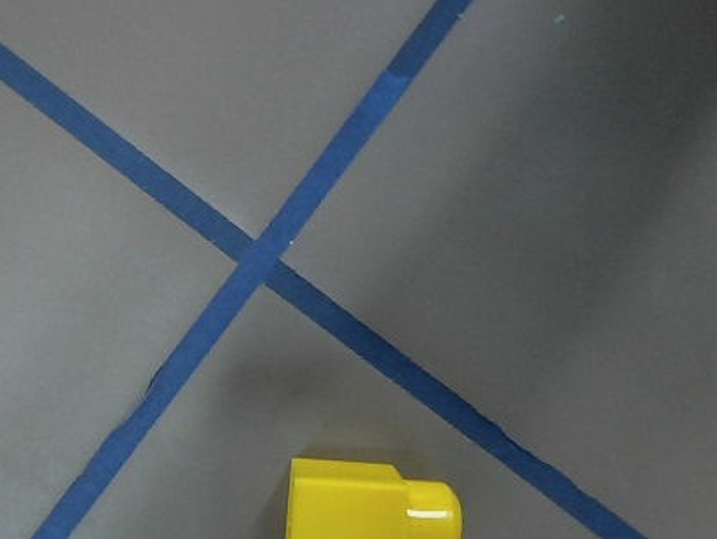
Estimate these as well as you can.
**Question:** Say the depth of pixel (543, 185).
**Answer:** Around 29.4 centimeters

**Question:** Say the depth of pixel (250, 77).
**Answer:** Around 28.5 centimeters

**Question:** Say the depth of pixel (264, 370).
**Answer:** Around 28.3 centimeters

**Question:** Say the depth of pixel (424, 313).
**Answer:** Around 28.9 centimeters

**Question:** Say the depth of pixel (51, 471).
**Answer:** Around 27.5 centimeters

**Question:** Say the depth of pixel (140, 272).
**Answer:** Around 28.0 centimeters

